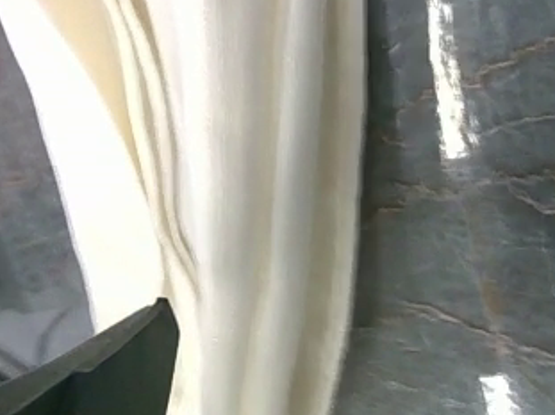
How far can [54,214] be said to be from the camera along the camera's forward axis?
1.205 ft

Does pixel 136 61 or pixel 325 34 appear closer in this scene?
pixel 325 34

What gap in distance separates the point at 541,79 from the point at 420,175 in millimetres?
42

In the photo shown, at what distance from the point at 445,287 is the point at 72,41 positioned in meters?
0.131

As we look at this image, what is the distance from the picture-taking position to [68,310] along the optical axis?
0.416m

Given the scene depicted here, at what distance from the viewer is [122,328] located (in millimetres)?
133

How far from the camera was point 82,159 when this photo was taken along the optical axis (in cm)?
25.8

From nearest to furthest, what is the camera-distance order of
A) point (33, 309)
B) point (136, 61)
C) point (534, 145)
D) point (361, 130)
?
point (534, 145)
point (361, 130)
point (136, 61)
point (33, 309)

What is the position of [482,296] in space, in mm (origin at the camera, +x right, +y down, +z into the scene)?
(49, 21, 163)

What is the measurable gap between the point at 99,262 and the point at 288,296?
0.134m

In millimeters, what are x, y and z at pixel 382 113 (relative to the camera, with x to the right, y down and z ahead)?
(25, -22, 165)

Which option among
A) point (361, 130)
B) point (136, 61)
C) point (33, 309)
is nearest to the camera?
point (361, 130)

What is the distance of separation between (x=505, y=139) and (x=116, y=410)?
90mm

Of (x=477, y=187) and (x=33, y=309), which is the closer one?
(x=477, y=187)

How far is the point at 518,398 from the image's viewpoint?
167 mm

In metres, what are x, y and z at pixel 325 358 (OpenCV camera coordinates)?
(0.014, 0.042, 0.194)

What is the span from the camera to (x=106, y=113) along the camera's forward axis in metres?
0.226

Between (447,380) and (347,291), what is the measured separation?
0.037 m

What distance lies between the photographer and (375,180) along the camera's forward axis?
0.578ft

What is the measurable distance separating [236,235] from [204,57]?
1.61 inches

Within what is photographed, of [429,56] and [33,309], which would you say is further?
[33,309]

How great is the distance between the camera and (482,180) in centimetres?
14.9

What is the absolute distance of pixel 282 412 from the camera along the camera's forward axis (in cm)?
18.9
